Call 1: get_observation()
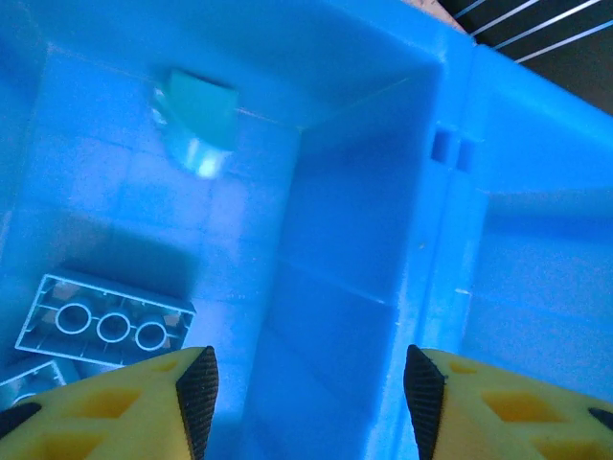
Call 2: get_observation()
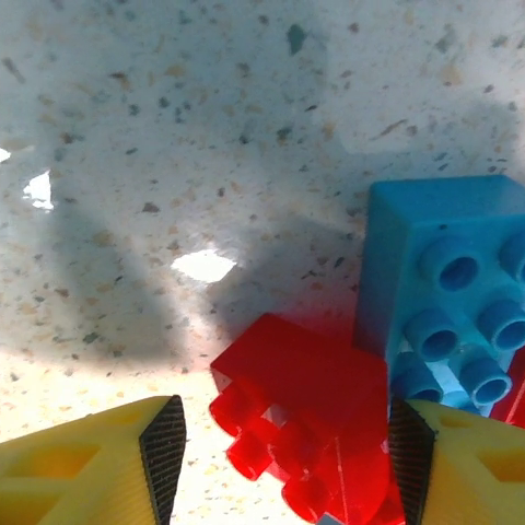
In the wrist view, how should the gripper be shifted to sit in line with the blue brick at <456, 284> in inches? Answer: right: 1.2, up: 1.3
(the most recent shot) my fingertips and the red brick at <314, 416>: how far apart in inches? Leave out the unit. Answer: 0.7
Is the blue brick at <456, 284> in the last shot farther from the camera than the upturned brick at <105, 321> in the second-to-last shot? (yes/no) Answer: no
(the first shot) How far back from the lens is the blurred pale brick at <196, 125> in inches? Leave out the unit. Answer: 6.6
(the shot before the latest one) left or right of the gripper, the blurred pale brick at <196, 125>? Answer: left
